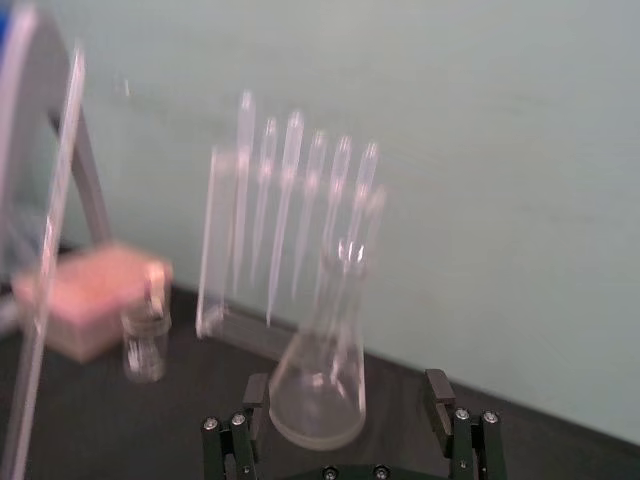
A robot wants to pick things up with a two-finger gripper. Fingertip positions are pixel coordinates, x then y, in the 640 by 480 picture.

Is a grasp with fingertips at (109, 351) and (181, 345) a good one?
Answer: Yes

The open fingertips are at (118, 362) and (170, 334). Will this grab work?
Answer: Yes

